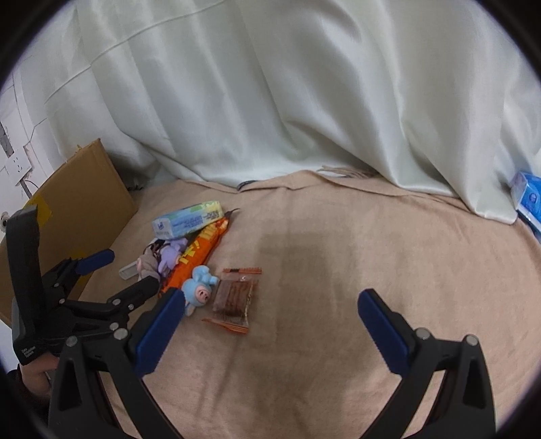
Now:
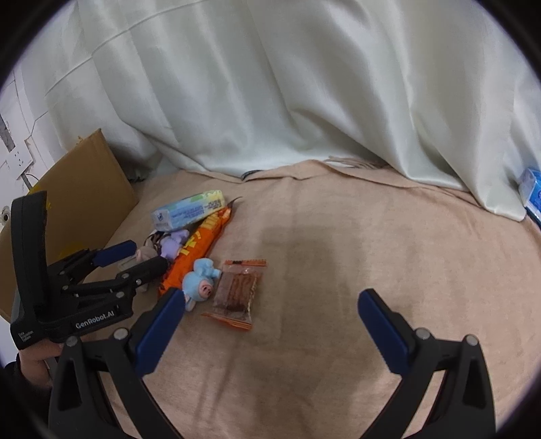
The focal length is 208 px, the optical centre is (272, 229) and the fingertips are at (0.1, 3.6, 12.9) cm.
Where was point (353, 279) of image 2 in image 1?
[344, 285]
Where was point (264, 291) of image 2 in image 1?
[260, 297]
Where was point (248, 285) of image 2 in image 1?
[244, 292]
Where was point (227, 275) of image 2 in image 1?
[224, 282]
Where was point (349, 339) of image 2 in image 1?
[341, 341]
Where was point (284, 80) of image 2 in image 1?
[278, 93]
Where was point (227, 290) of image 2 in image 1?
[225, 297]
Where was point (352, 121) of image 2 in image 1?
[344, 132]
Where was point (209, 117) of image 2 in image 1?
[206, 127]
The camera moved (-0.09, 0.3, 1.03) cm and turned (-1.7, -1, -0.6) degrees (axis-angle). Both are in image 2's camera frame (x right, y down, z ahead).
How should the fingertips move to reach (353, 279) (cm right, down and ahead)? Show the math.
In image 1: (344, 285)
Lens distortion: small
With the camera's turn undone = (344, 285) rotated by (1.7, 1, 0.6) degrees = (347, 280)
Disparity in x = 347 - 353 = -6 px, too small to triangulate
Estimated depth ≈ 15.1 cm
Right of the camera ≈ 6.4 cm
Down from the camera ≈ 3.9 cm
From the fingertips = (right, down, depth) - fingertips = (6.4, 3.9, 15.1) - (0.1, 3.6, 12.9) = (6.3, 0.3, 2.2) cm
Between the fingers? no
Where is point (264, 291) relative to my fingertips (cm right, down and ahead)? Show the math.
In image 1: (260, 297)
Lens distortion: small
With the camera's turn undone = (260, 297) rotated by (1.7, 1, 0.6) degrees = (263, 290)
Disparity in x = 263 - 264 = -1 px, too small to triangulate
Estimated depth ≈ 16.1 cm
Right of the camera = (x - centre x) · depth / focal length = (264 - 272) · 16.1 / 208 = -0.6 cm
Down from the camera = (y - centre y) · depth / focal length = (291 - 229) · 16.1 / 208 = 4.8 cm
From the fingertips = (right, down, depth) - fingertips = (-0.6, 4.8, 16.1) - (0.1, 3.6, 12.9) = (-0.7, 1.2, 3.2) cm
Between the fingers? no
